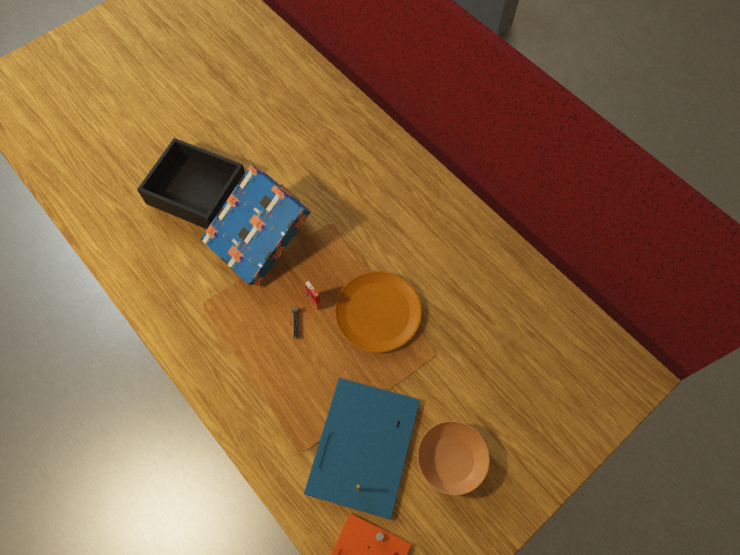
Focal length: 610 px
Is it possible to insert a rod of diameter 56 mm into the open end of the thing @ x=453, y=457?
Yes
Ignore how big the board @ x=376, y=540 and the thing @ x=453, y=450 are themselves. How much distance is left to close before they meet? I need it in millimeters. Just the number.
94
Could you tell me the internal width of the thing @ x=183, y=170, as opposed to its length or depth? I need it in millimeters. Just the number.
126
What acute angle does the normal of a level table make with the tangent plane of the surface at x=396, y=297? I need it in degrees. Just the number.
90
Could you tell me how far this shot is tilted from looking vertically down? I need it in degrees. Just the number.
25
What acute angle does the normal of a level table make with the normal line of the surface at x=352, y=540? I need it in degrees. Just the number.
0
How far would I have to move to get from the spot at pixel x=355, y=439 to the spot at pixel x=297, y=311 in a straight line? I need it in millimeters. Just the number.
264
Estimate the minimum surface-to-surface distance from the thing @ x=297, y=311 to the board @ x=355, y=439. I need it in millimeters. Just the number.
107
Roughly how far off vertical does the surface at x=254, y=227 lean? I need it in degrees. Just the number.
59
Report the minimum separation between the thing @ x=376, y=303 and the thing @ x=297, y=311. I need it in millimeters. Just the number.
65
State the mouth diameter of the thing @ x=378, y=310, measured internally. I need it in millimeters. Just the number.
160
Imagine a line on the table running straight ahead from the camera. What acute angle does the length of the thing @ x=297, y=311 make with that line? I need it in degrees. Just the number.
4
